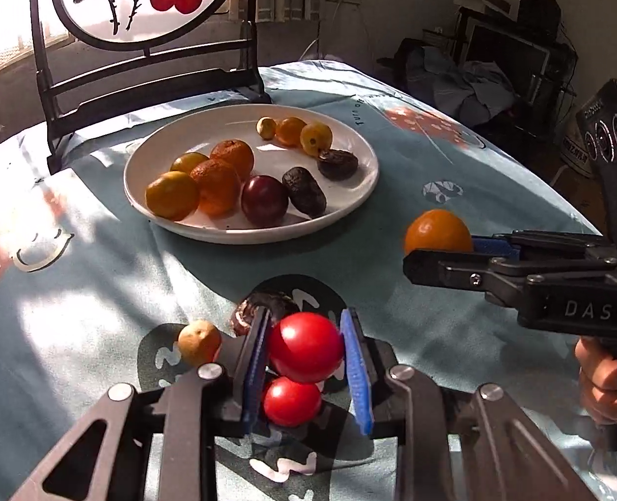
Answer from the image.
Estimate the true distance between the small yellow fruit at [199, 342] and the red tomato at [304, 347]. Tell me briefly.
Answer:
8.2 centimetres
Can you tell how far the spot at pixel [415, 91] is from the camera? Tell me briefly.
Answer:
97.2 centimetres or so.
What depth would a depth sensor at the camera report for the spot at pixel [339, 112]? Tell me briefly.
Answer:
The depth is 42.9 centimetres.
Work out how far the small yellow fruit at [199, 342] is from the camera's viewpoint. Tell me briefly.
Answer:
I'd estimate 16.0 centimetres.
Quick sanity check: the light blue patterned cloth at [58, 270] more than 30 centimetres out from the camera? (yes/no)
Answer:
No
Estimate depth: the red tomato at [304, 347]. Tell me briefly.
Answer:
That's 10.7 centimetres.
